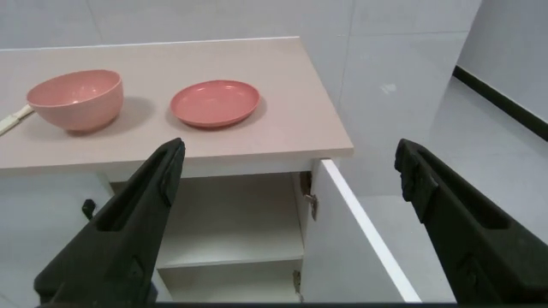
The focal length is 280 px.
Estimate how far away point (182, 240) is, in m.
0.724
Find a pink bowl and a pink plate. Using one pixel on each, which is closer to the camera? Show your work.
Pink bowl: at (67, 107), depth ≈ 42.8 cm
Pink plate: at (216, 103), depth ≈ 56.2 cm
Depths: 42.8 < 56.2
Closer: pink bowl
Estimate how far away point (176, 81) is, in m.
0.640
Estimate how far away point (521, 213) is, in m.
1.223
